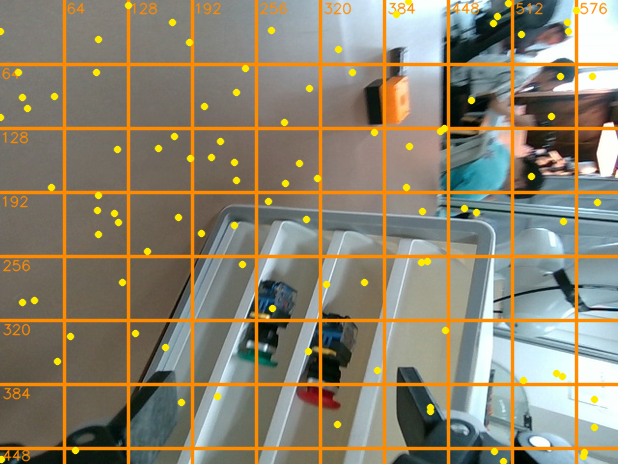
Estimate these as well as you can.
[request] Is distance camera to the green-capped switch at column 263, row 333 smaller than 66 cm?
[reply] yes
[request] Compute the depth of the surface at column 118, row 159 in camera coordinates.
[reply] It's about 32.0 cm away.
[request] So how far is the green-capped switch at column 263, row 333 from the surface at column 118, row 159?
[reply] The distance is about 19.9 cm.
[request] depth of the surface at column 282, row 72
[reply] Maybe 50.8 cm.
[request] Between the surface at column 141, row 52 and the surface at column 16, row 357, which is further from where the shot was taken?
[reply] I think the surface at column 141, row 52.
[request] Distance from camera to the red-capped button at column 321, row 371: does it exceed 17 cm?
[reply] yes
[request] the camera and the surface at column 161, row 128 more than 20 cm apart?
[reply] yes
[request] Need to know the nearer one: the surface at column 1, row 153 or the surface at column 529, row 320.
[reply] I'd say the surface at column 1, row 153.
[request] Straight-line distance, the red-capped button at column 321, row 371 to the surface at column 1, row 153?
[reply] Estimated: 28.5 cm.
